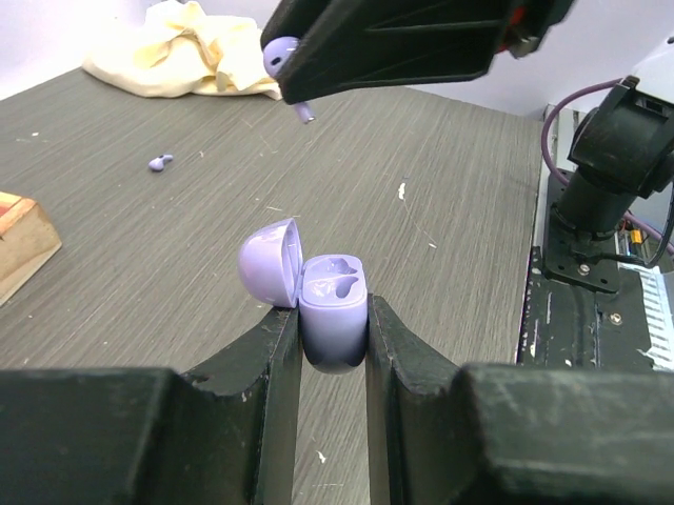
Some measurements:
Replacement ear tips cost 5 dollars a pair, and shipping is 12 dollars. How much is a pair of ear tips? 5 dollars
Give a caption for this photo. One gripper holds an open lilac earbud case while another holds an earbud above a grey wood-grain table.
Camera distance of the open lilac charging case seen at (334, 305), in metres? The open lilac charging case seen at (334, 305) sits about 0.112m away.
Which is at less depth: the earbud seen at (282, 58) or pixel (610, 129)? Closer: the earbud seen at (282, 58)
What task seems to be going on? Robot grippers seem to be putting earbuds into, or taking them out of, a lilac charging case.
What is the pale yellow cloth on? The grey table
